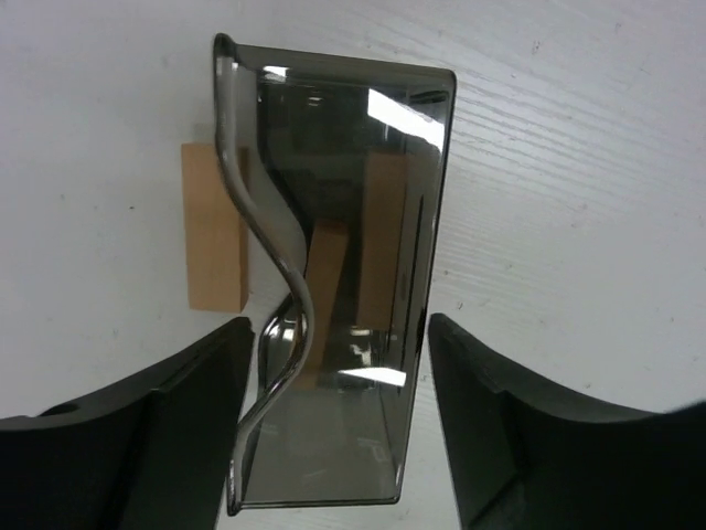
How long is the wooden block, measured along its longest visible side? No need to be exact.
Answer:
Best guess, 74 mm.
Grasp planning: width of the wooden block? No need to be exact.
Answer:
Maybe 27 mm.
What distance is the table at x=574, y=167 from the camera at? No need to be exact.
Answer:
It's about 194 mm away.
